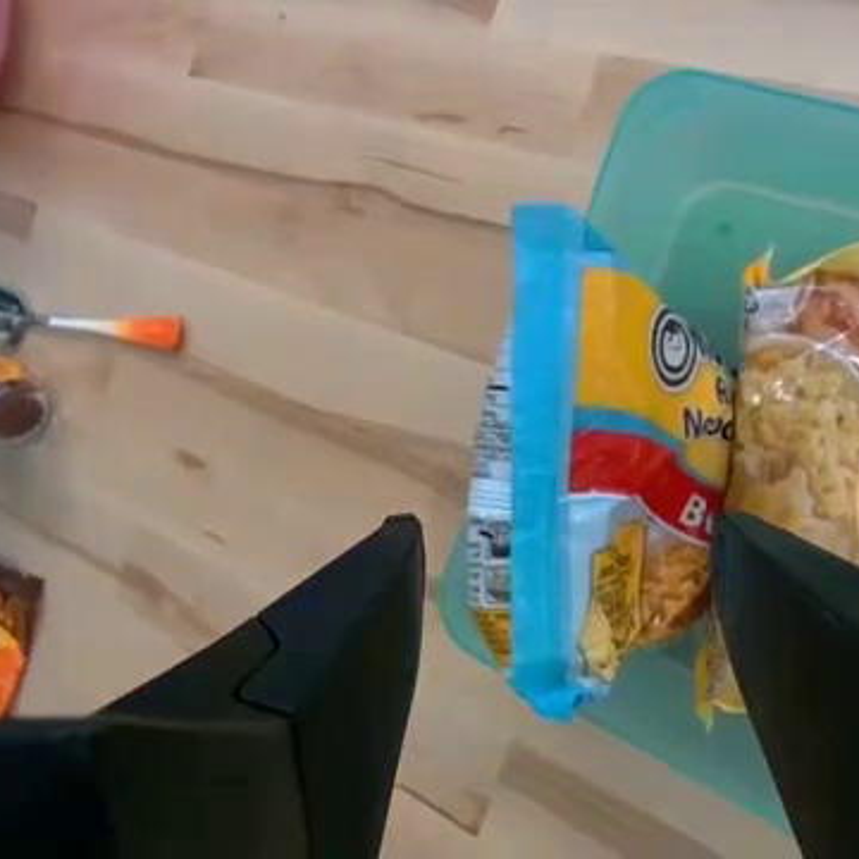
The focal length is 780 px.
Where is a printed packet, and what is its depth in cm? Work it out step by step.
Position in the image: (602, 445)
Edges: (562, 716), (629, 275)
Apparent size = sqrt((629 - 562)**2 + (716 - 275)**2) = 446 px
True size ~ 10.3 cm
Depth = focal length * true size / apparent size = 780 * 10.3 / 446 = 18.0 cm
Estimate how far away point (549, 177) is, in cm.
30.8
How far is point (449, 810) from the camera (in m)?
0.31
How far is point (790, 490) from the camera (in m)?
0.20
